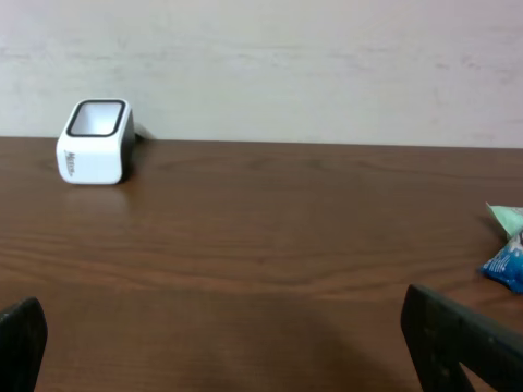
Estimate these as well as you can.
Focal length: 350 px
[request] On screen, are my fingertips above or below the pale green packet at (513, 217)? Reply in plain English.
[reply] In the picture, the fingertips are below the pale green packet at (513, 217).
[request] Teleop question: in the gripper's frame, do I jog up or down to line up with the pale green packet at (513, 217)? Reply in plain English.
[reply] For pointing at the pale green packet at (513, 217), the required vertical shift in the end effector's frame is down.
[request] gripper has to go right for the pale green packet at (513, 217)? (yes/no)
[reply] yes
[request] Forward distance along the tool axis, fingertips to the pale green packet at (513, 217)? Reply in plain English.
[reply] Counting only the direction the gripper points, the pale green packet at (513, 217) is ahead of the jaw tips by 26.0 centimetres.
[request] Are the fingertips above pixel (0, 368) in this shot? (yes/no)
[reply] Yes.
